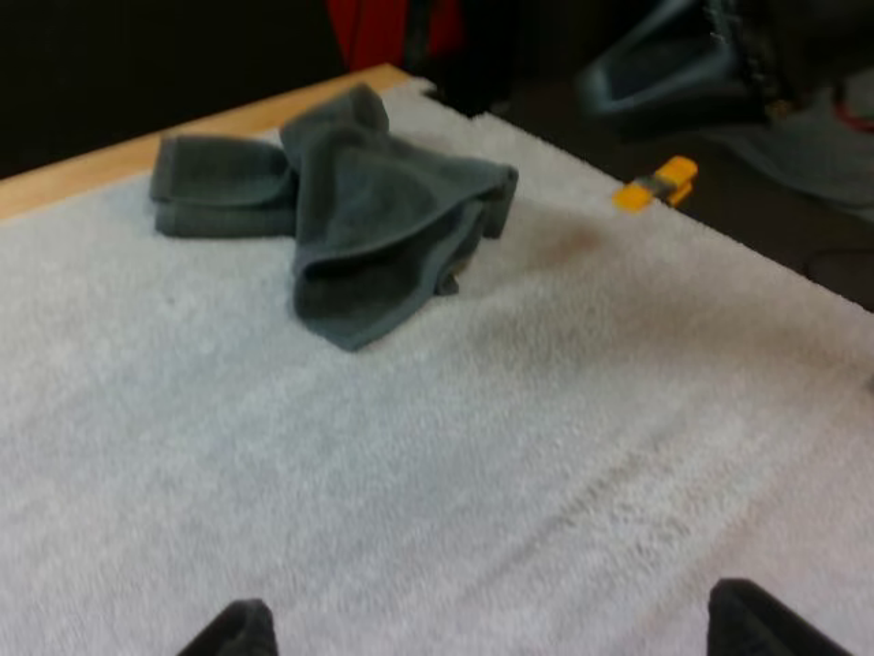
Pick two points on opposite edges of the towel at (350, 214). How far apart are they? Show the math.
Actual size ≈ 18.9 cm
Edge pixels: (213, 138), (454, 272)
Size in pixels = √((454 − 213)² + (272 − 138)²) = 276 px
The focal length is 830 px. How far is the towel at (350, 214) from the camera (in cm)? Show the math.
Distance from the camera = focal length × actual size / size in pixels = 830 × 18.9 / 276 = 56.8 cm
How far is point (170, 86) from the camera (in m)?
0.808
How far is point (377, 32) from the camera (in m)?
0.948
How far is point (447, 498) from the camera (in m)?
0.421
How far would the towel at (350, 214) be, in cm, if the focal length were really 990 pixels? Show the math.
Distance from the camera = focal length × actual size / size in pixels = 990 × 18.9 / 276 = 67.8 cm
